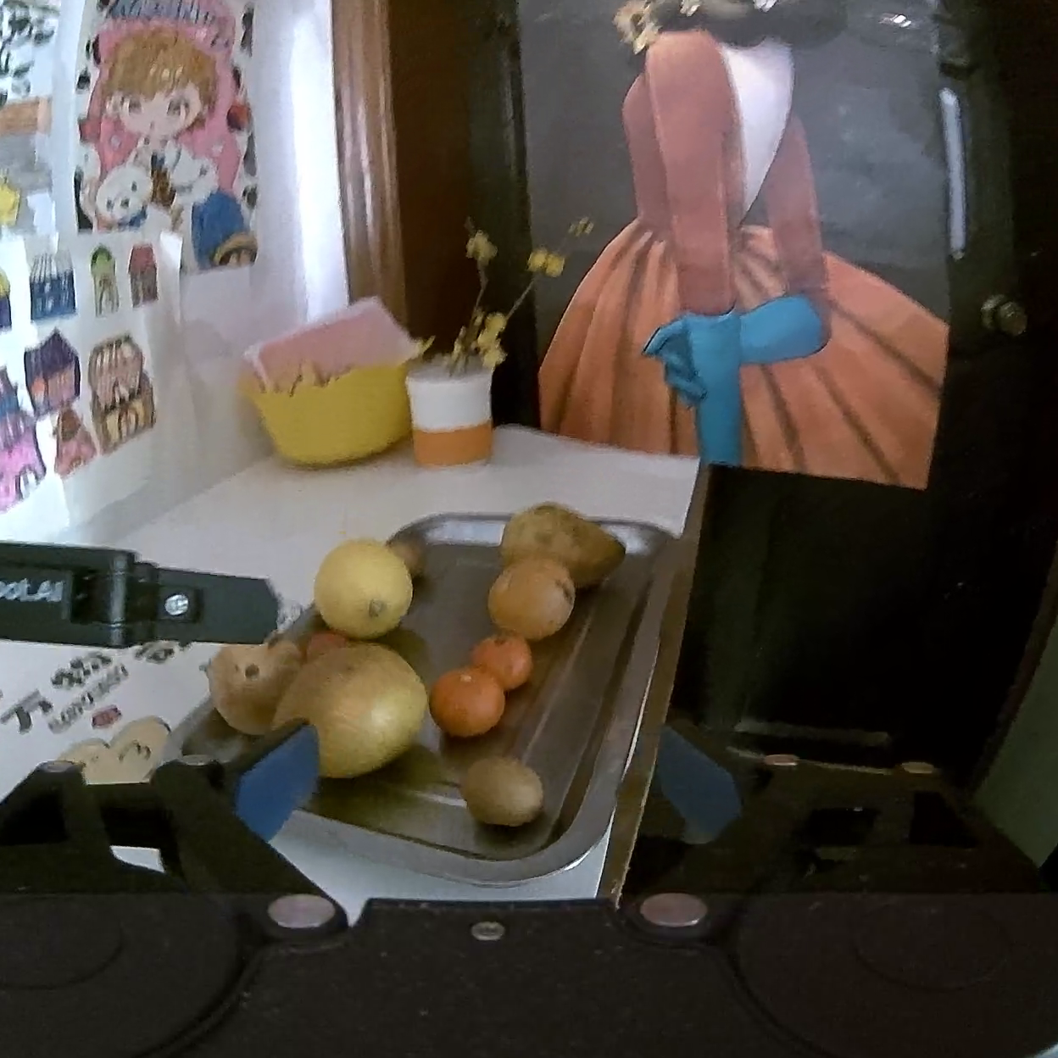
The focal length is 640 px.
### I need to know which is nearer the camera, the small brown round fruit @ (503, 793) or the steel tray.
The small brown round fruit.

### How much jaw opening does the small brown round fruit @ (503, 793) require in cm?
Around 3.0 centimetres.

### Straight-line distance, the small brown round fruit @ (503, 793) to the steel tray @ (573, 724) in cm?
Around 6.9 centimetres.

